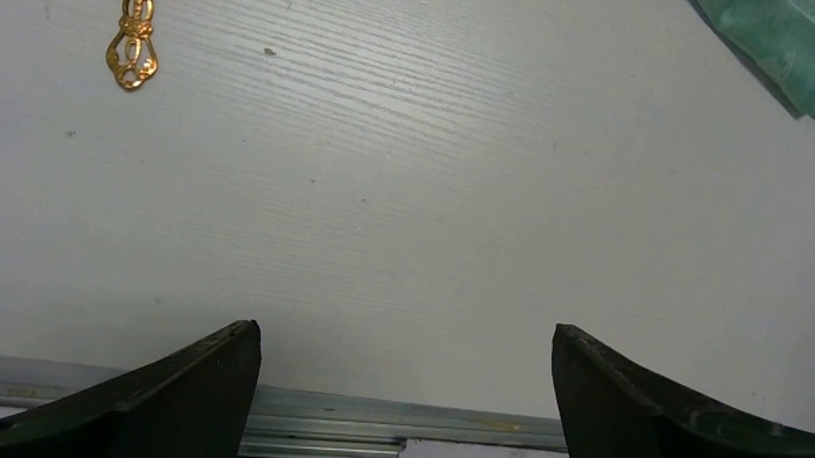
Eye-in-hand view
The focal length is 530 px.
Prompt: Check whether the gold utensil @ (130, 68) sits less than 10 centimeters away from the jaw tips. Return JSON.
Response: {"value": false}

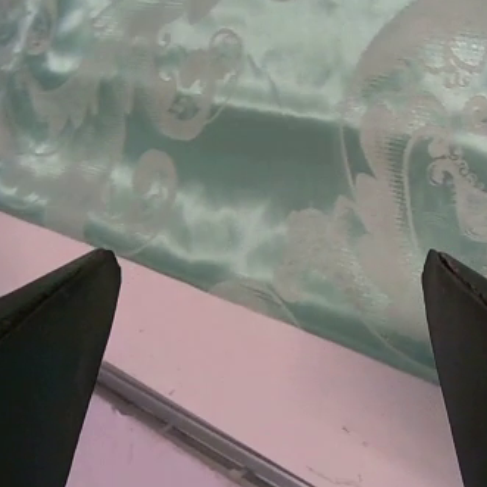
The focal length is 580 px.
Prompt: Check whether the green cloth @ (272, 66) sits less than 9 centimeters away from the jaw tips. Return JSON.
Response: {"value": false}

